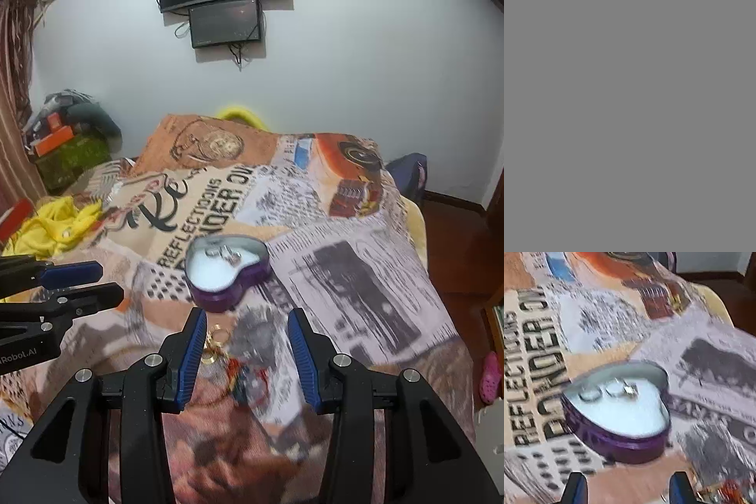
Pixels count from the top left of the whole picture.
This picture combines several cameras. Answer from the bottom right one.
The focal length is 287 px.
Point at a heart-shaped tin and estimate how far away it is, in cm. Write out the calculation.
Location: (617, 412)
Endpoints: (564, 417), (669, 410)
Size in the image = √((669 − 564)² + (417 − 410)²) = 105 px
Actual size ≈ 9.1 cm
Depth = focal length × actual size / size in the image = 287 × 9.1 / 105 = 24.9 cm
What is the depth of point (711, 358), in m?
0.34
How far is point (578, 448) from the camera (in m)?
0.24
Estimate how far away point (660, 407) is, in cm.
24.3
